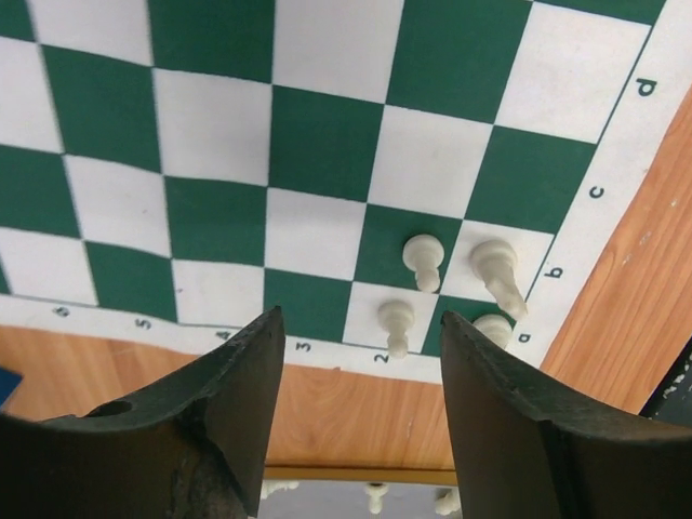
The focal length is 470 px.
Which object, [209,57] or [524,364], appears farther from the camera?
[209,57]

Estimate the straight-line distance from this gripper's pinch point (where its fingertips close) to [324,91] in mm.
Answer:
74

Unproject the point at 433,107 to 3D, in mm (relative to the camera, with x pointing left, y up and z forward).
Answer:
(-29, 50, 153)

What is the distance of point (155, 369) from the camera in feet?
0.781

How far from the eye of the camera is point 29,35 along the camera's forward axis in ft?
0.487

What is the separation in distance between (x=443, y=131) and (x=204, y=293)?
0.120 metres

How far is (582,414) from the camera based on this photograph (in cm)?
7.1

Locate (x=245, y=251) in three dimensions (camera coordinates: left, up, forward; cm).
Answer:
(4.0, 0.3, 19.1)

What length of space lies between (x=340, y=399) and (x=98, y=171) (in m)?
0.153

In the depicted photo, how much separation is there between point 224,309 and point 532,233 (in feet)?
0.439

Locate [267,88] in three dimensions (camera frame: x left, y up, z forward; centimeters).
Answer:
(2.5, 5.5, 15.3)

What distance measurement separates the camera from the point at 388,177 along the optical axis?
16.8 cm

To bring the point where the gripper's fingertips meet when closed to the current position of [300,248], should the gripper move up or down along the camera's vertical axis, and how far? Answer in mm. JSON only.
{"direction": "up", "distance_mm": 23}

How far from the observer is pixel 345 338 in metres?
0.216

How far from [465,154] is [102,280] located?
0.521ft

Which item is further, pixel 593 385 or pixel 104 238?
pixel 593 385

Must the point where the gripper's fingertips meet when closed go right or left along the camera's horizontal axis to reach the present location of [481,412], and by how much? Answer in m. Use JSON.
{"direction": "right", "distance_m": 0.023}

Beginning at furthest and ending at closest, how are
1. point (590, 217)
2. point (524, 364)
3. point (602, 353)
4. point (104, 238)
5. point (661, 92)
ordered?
point (602, 353) > point (104, 238) > point (590, 217) > point (661, 92) > point (524, 364)

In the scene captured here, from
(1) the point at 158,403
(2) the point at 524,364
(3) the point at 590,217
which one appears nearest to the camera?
(1) the point at 158,403

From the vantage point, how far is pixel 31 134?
168mm

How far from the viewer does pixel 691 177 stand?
161 millimetres

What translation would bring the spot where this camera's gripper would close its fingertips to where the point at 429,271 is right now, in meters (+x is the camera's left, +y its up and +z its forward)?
(-0.025, 0.014, 0.019)

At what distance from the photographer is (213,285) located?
0.202m

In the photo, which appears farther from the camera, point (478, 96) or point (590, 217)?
point (590, 217)

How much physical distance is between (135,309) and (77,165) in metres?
0.069

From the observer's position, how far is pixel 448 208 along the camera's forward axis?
0.568 ft
